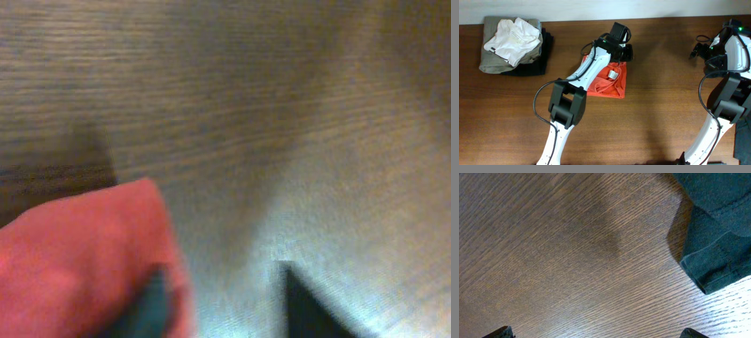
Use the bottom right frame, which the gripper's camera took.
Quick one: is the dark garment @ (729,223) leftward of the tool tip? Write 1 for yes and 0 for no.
0

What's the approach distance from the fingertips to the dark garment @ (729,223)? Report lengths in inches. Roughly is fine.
1 in.

